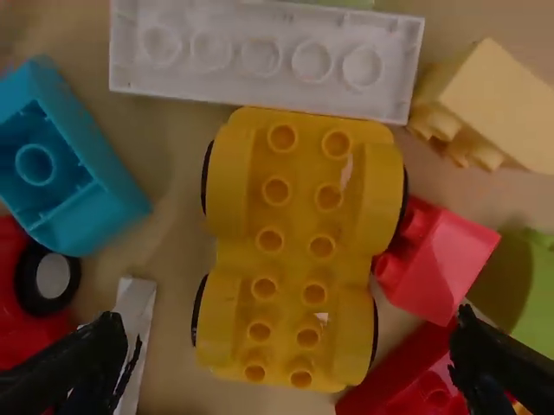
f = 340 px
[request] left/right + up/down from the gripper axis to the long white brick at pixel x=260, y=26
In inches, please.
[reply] 0.3 in to the left and 3.1 in up
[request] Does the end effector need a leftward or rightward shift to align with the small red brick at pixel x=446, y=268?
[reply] right
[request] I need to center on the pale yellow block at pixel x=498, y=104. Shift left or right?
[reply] right
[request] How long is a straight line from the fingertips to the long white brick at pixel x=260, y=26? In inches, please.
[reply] 3.7 in
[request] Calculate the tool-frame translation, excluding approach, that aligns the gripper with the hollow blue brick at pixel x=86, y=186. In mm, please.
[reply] 64 mm to the left and 32 mm up
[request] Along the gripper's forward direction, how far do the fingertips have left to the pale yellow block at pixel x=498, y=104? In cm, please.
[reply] 2.6 cm
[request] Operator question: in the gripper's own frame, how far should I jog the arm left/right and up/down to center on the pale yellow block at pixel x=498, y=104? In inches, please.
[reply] 2.3 in to the right and 2.3 in up
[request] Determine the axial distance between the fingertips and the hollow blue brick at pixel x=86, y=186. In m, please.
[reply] 0.030 m
